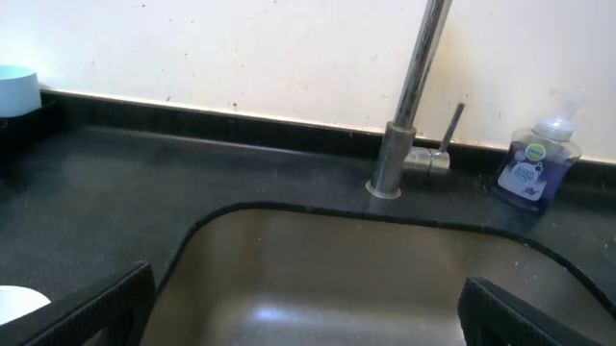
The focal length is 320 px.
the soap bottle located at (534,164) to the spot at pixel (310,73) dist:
0.319 metres
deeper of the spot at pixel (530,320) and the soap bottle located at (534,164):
the soap bottle located at (534,164)
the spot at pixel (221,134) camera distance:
0.468 metres
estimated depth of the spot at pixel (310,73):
0.437 metres
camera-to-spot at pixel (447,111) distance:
0.464 metres
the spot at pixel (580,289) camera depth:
0.333 metres
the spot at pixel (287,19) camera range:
0.405 metres
